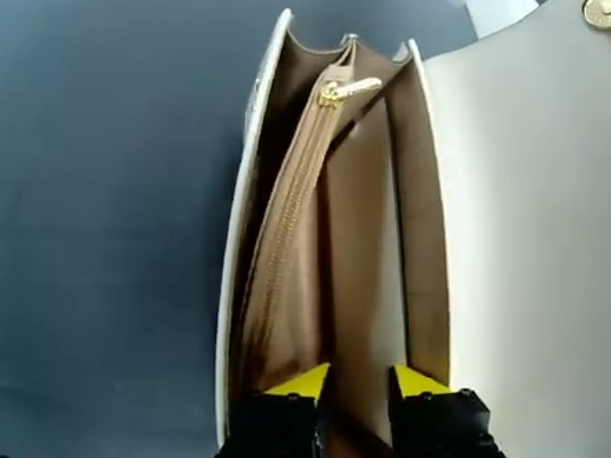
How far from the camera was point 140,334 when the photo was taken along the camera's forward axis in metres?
0.151

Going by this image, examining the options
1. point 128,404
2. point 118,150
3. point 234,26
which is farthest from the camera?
point 234,26

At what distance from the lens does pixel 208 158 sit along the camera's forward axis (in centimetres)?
18.9

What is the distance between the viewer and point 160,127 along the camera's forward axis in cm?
17.8

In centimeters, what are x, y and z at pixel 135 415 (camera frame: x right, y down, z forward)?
(-11.5, 11.1, 13.6)

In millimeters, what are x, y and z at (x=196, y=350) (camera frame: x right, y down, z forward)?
(-70, 72, 162)

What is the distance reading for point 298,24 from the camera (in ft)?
0.791

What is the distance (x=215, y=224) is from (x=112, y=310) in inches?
3.41

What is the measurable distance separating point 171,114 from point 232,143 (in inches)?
2.04

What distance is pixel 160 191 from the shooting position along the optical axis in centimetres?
17.2

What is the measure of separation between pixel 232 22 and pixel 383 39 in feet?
0.569

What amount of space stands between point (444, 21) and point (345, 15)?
23.2 cm

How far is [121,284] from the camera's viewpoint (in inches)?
6.01

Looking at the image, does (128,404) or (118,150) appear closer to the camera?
(128,404)

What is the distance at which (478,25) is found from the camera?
41.2cm

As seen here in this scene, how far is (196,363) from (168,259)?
65 millimetres

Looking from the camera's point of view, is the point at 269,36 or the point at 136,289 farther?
the point at 269,36

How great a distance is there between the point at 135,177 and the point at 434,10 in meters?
0.502

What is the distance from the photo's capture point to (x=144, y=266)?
16.1cm

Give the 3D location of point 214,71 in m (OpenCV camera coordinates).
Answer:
(-0.076, -0.123, 0.200)

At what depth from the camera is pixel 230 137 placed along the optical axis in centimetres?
19.7

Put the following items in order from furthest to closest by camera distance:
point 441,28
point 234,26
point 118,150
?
point 441,28, point 234,26, point 118,150

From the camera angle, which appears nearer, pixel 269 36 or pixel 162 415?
pixel 162 415
